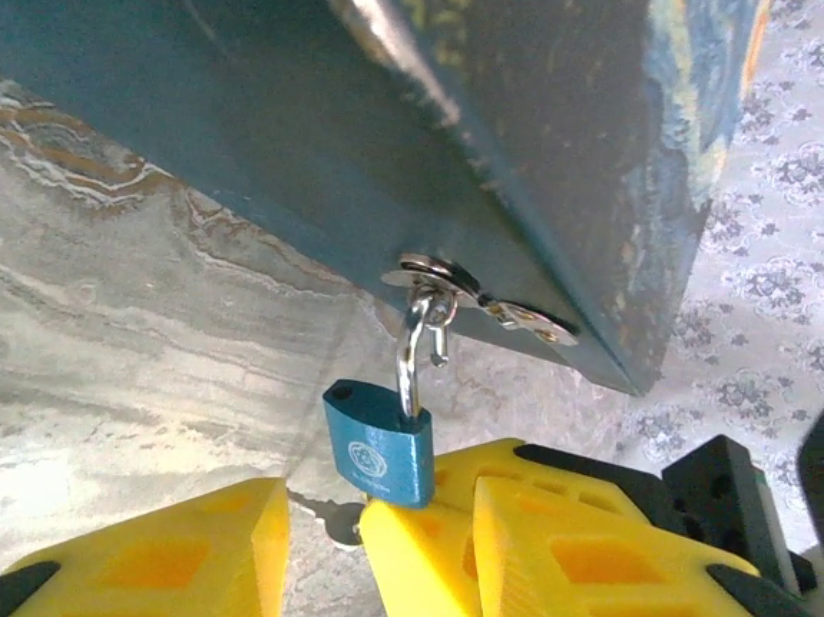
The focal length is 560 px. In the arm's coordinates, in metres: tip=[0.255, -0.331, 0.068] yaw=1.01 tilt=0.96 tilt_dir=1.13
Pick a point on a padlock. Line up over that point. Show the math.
Padlock: at (377, 447)
Going straight down, the gripper lands at: (182, 411)
Error right in the picture ≈ 0.019 m
Error up in the picture ≈ -0.004 m
Picture right, in the arm's axes = (cos(yaw), sin(yaw)) = (cos(1.01), sin(1.01)) = (0.532, 0.847)
Picture up, in the arm's axes = (-sin(yaw), cos(yaw)) = (-0.847, 0.532)
Move = error right · picture right + error up · picture up = 0.019 · (0.532, 0.847) + (-0.004) · (-0.847, 0.532) = (0.013, 0.014) m
Goal = tip + move = (0.255, -0.331) + (0.013, 0.014) = (0.268, -0.317) m
Length of the move = √(0.013² + 0.014²) = 0.019 m
Lined up before the move (within 0.02 m)? 0.019 < 0.02, so yes
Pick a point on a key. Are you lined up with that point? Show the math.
Key: at (337, 526)
Going straight down, the gripper lands at: (182, 411)
Error right in the picture ≈ 0.050 m
Error up in the picture ≈ -0.069 m
Picture right, in the arm's axes = (cos(yaw), sin(yaw)) = (cos(1.01), sin(1.01)) = (0.532, 0.847)
Picture up, in the arm's axes = (-sin(yaw), cos(yaw)) = (-0.847, 0.532)
Move = error right · picture right + error up · picture up = 0.050 · (0.532, 0.847) + (-0.069) · (-0.847, 0.532) = (0.085, 0.006) m
Goal = tip + move = (0.255, -0.331) + (0.085, 0.006) = (0.340, -0.325) m
Length of the move = √(0.085² + 0.006²) = 0.085 m
Lined up (within 0.02 m)? 0.085 ≥ 0.02, so no
